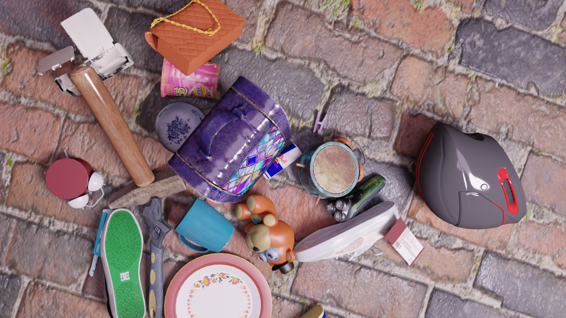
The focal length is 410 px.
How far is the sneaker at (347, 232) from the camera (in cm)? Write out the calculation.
Edge pixels: (297, 260), (399, 215)
True span across the line of sight ≈ 23.8 cm
Apparent span = √((399 − 297)² + (260 − 215)²) = 111 px
Distance = focal length × true span / apparent span = 410 × 23.8 / 111 = 87.9 cm
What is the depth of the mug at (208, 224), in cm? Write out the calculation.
Edge pixels: (183, 213), (226, 245)
True span across the line of sight ≈ 11.0 cm
Apparent span = √((226 − 183)² + (245 − 213)²) = 54 px
Distance = focal length × true span / apparent span = 410 × 11.0 / 54 = 83.5 cm
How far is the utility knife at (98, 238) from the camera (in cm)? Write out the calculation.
Edge pixels: (109, 208), (89, 275)
True span across the line of sight ≈ 14.8 cm
Apparent span = √((109 − 89)² + (275 − 208)²) = 70 px
Distance = focal length × true span / apparent span = 410 × 14.8 / 70 = 86.7 cm
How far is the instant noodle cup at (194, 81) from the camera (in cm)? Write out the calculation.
Edge pixels: (161, 77), (217, 82)
True span across the line of sight ≈ 11.6 cm
Apparent span = √((217 − 161)² + (82 − 77)²) = 56 px
Distance = focal length × true span / apparent span = 410 × 11.6 / 56 = 84.9 cm
